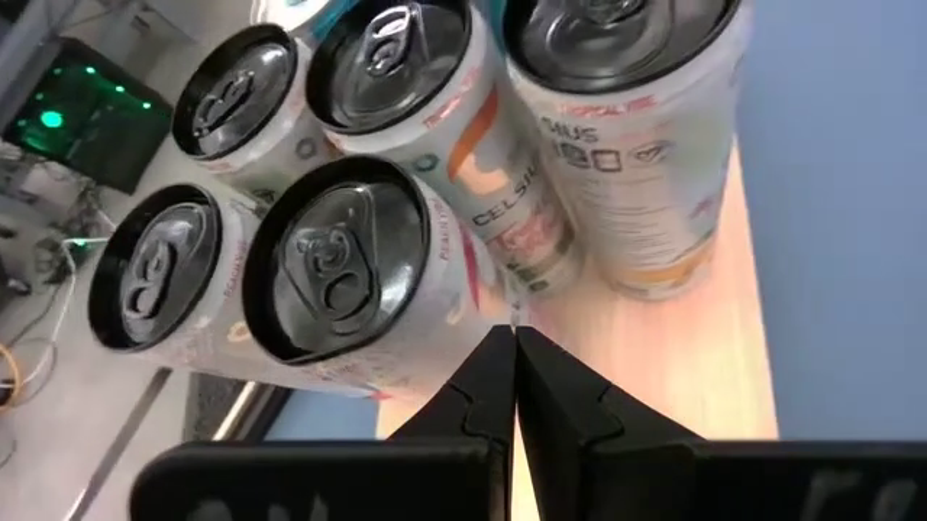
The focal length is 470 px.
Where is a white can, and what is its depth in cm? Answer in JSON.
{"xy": [246, 129], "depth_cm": 14.6}
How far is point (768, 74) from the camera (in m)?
0.301
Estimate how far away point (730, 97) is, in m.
0.117
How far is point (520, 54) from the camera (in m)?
0.117
